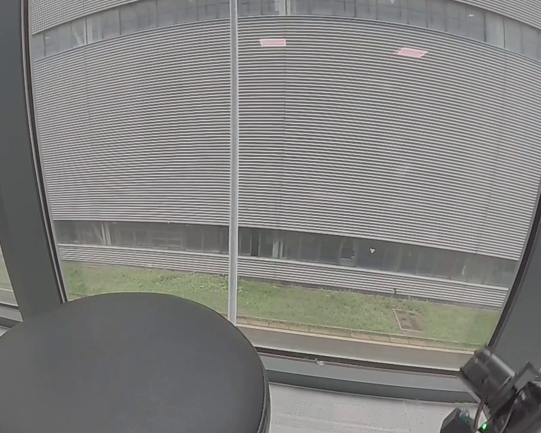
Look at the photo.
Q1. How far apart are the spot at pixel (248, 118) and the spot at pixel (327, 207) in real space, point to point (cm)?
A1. Straight line: 27.3 centimeters.

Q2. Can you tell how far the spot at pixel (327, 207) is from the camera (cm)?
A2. I'd estimate 75.1 centimeters.

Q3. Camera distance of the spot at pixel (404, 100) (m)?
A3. 0.678 meters, roughly.

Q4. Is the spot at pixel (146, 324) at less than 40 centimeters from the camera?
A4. Yes

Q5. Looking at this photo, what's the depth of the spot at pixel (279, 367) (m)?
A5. Roughly 0.791 meters from the viewpoint.

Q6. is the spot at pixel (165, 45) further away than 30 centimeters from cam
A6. Yes

